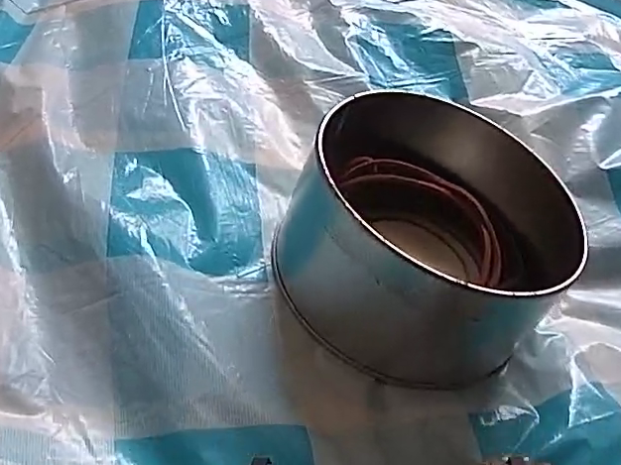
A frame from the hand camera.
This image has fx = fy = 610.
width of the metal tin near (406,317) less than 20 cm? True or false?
true
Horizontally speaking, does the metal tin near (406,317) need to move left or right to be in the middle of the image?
left
